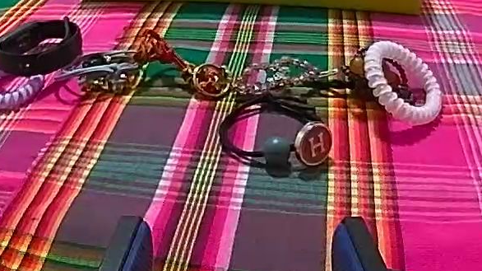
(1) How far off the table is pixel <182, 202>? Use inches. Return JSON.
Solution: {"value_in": 0.0}
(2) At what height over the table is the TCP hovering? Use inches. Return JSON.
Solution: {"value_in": 2.3}
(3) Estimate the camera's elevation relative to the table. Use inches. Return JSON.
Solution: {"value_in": 6.4}
